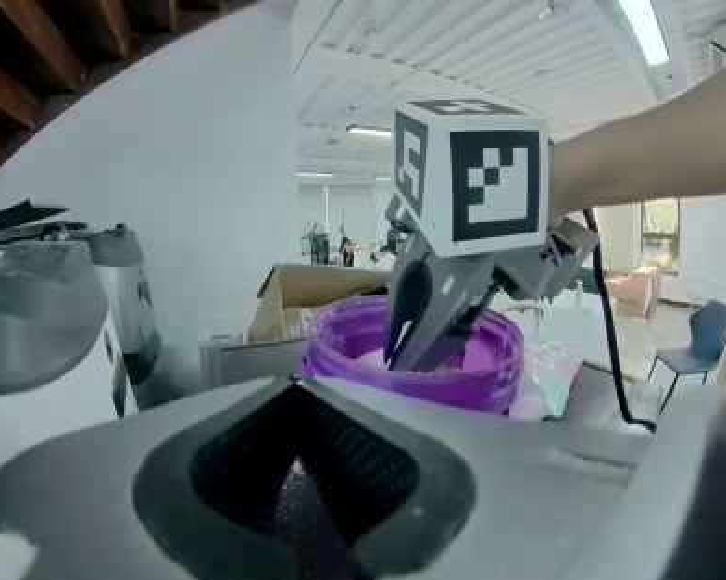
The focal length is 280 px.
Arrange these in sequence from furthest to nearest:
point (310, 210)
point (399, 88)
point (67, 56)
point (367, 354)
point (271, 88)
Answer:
point (310, 210) → point (399, 88) → point (271, 88) → point (67, 56) → point (367, 354)

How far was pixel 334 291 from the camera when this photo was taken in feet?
3.723

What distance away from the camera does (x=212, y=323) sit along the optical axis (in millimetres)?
1030

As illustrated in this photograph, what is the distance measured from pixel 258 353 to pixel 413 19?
2.368 metres

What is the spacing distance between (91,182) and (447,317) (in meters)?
1.467

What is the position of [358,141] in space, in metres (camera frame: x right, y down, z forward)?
(0.009, -2.214, 3.881)

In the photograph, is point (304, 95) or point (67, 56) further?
point (304, 95)

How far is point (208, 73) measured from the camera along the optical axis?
38.05 inches

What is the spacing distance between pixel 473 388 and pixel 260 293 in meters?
1.013

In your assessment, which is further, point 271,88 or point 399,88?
point 399,88

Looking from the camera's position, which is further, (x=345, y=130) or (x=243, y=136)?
(x=345, y=130)

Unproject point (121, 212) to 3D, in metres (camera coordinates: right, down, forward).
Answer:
(-1.082, -0.324, 0.927)

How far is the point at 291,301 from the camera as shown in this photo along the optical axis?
1050mm

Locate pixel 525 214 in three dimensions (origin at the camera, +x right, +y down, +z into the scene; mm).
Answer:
(81, -34, 132)

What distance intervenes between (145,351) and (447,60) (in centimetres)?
308.8

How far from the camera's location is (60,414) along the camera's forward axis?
0.156m

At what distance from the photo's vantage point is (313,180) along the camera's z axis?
15.731 ft

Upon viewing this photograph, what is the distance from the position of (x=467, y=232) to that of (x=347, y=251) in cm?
513.1

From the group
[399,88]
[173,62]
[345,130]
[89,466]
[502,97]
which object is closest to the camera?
[89,466]

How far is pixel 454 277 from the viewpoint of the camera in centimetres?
17.0

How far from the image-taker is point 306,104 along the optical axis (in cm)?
280.6

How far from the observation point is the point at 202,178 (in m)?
1.117

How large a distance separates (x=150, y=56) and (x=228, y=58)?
40.0 centimetres
